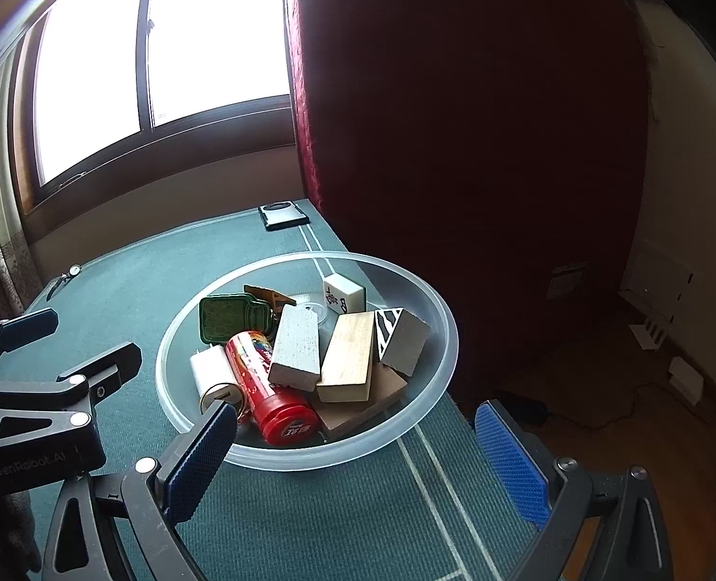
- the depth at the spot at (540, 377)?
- 38.7 inches
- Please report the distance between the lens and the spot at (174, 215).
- 27.3 inches
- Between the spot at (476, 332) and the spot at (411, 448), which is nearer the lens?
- The spot at (411, 448)
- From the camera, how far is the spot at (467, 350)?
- 35.5 inches
